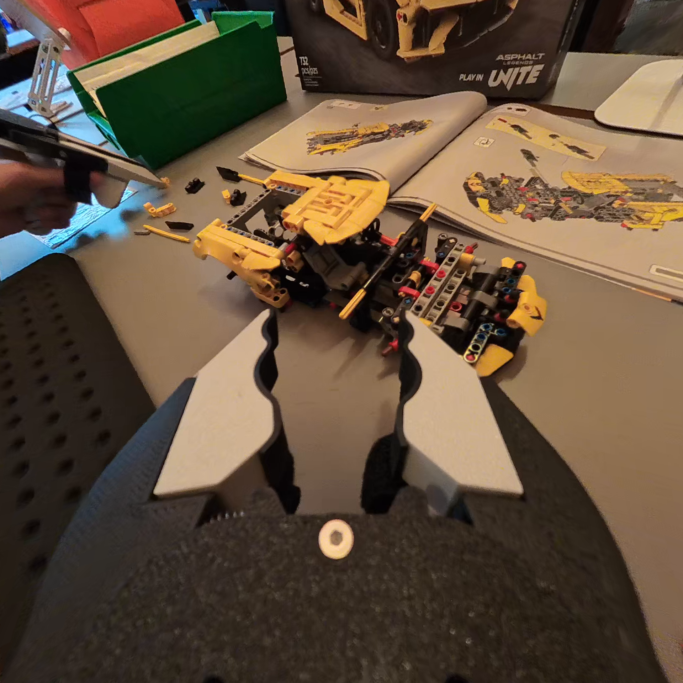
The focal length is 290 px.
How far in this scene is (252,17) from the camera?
459 millimetres

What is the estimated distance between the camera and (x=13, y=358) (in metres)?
0.23

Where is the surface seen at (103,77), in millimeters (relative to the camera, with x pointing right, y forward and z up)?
(-394, 475, 437)

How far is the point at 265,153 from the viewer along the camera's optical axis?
1.320 ft

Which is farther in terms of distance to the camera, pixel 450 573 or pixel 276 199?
pixel 276 199

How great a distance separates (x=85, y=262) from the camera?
0.33m

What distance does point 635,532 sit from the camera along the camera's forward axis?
0.13 meters

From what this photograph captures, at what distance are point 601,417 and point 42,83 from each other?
1.20m

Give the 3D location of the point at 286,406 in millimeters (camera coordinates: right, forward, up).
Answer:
(-37, 191, -43)

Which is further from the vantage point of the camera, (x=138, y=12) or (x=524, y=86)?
(x=138, y=12)

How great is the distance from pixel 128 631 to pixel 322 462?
132 millimetres

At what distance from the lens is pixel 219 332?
0.24m

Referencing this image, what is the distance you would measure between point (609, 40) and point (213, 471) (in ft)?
8.90

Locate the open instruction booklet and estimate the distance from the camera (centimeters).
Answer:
(462,155), 28.7 centimeters

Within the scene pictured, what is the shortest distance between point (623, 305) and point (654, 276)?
3.3 cm

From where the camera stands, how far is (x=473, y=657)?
3.8cm

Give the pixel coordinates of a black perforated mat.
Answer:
(55, 351)

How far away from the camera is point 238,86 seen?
44.5 cm

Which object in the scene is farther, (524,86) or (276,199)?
(524,86)
